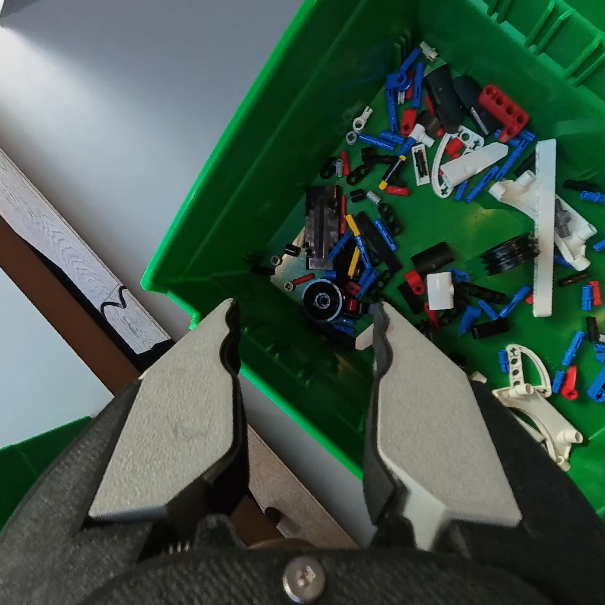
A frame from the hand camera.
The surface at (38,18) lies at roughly 29.2cm from the camera.
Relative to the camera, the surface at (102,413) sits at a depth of 8.0cm.
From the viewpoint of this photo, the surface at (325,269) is 24.9cm away.
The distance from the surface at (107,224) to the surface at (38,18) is 15.6cm.
